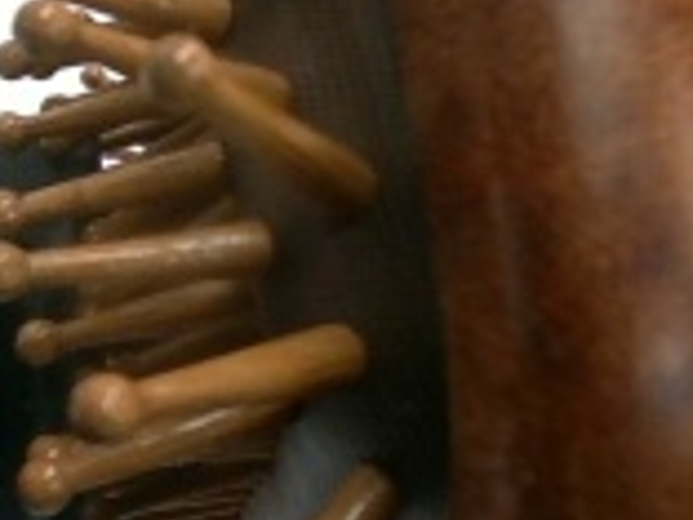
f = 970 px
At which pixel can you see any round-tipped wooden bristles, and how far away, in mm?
171,268, 84 mm
